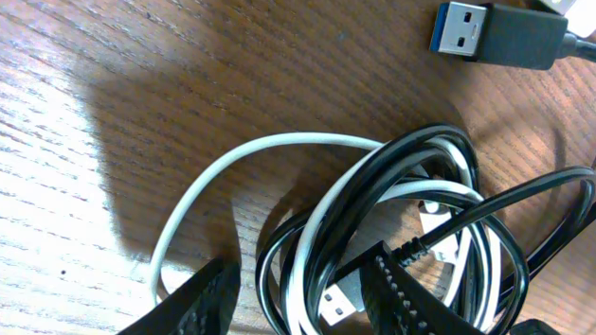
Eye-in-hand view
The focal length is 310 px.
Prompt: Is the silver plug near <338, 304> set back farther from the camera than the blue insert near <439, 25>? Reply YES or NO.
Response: YES

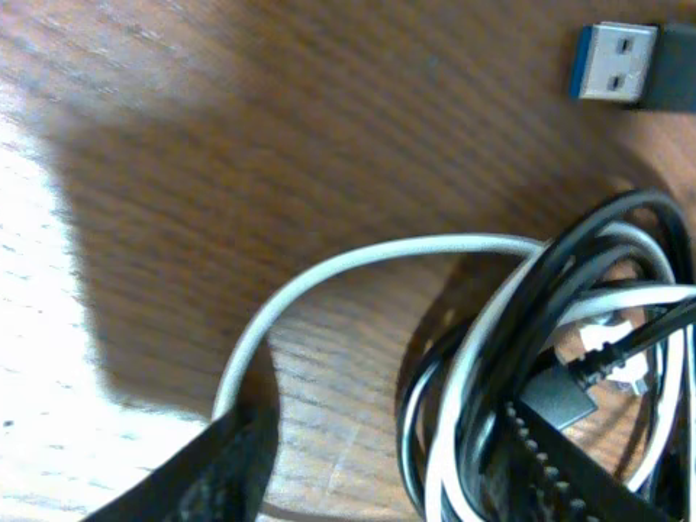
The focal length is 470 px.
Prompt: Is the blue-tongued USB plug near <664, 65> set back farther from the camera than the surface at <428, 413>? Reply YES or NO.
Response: NO

